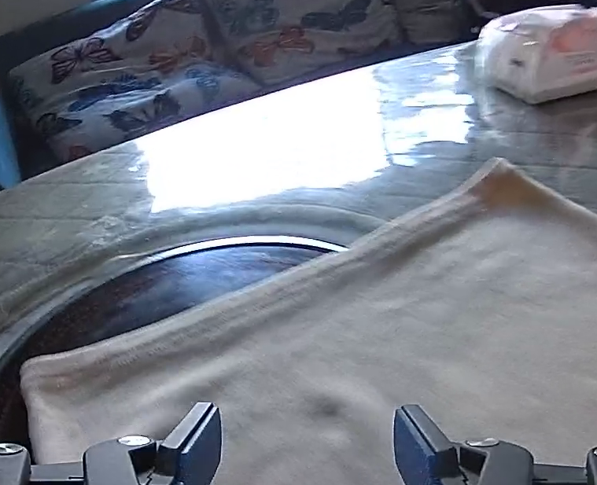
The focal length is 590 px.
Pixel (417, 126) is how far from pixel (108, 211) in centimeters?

24.0 centimeters

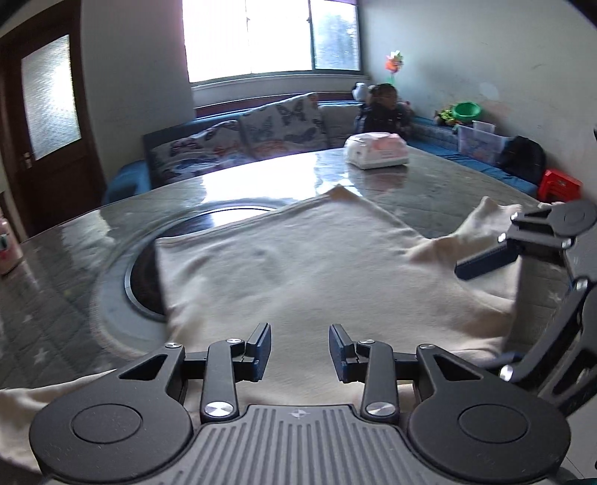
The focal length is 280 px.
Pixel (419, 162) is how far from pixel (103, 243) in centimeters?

66.9 centimeters

